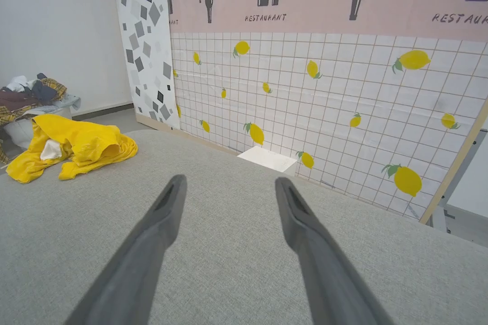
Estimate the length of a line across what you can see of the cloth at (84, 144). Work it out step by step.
True size: about 22.4 cm
Edge pixels: (28, 149), (133, 140)
Size in the image = sqrt((133 - 28)^2 + (149 - 140)^2) = 105 px
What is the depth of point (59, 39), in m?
1.486
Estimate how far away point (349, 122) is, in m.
0.756
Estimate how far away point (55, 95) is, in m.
1.224
